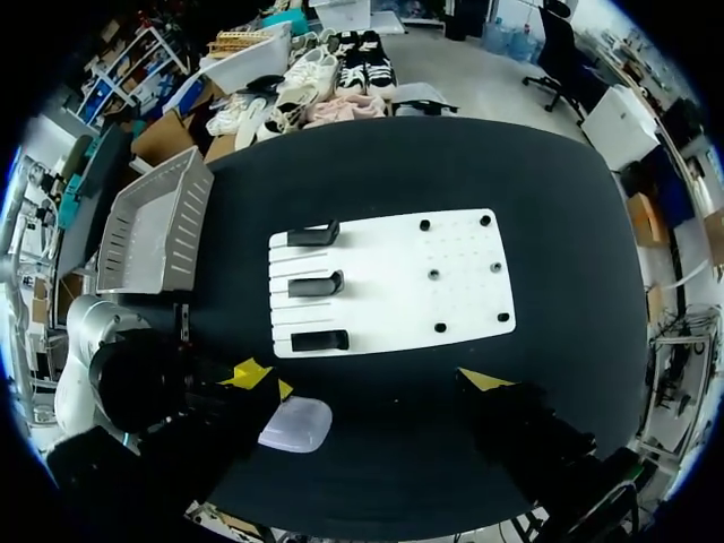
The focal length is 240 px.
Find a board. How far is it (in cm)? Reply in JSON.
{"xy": [397, 283], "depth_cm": 27.3}
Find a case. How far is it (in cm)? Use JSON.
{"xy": [296, 424], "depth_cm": 11.6}
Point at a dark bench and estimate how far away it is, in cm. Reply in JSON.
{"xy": [453, 170], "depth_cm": 29.5}
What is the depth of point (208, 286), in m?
0.309
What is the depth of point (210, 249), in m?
0.319
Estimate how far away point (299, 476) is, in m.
0.252
